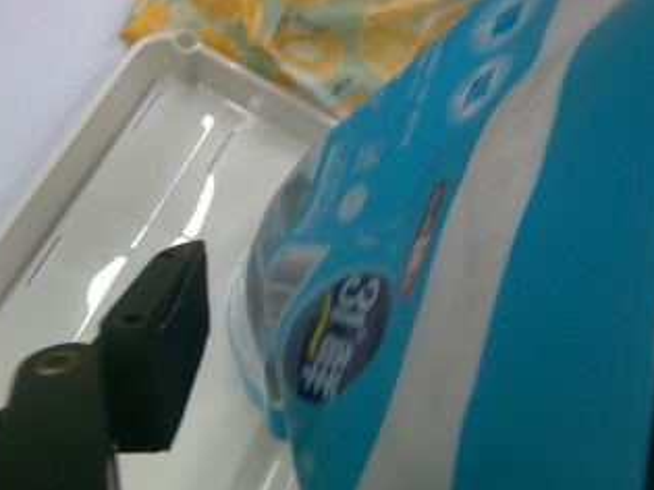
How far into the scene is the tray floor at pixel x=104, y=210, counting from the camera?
0.272 metres

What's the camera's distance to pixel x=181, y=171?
0.289 metres

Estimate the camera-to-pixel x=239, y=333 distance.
0.282 metres

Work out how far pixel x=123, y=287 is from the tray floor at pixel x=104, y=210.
0.050 metres

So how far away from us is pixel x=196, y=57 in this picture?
0.280 metres

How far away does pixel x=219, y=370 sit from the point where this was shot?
0.275 metres

